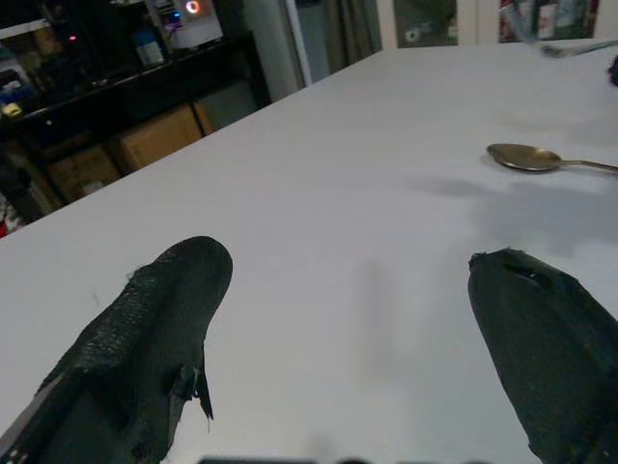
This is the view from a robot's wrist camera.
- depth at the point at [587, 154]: 35cm
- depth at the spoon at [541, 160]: 35cm
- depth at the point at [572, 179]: 33cm
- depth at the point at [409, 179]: 38cm
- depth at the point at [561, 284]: 7cm
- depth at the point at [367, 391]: 21cm
